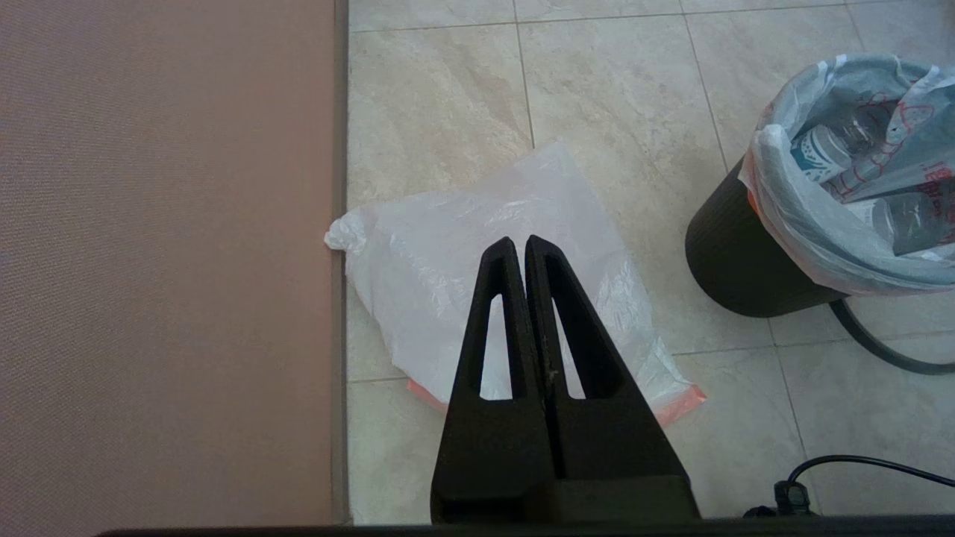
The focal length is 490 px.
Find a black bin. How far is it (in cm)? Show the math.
Pixel: (747, 274)
Opposite edges: (705, 203), (790, 311)
Apparent span = sqrt((790 - 705)^2 + (311 - 203)^2) = 137 px
True span ≈ 17.9 cm
Depth = focal length * true span / apparent span = 490 * 17.9 / 137 = 64.0 cm
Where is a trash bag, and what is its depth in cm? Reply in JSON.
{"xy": [837, 248], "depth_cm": 43.9}
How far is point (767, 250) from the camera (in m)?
0.527
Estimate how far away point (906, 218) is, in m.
0.536
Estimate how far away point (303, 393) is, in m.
0.516
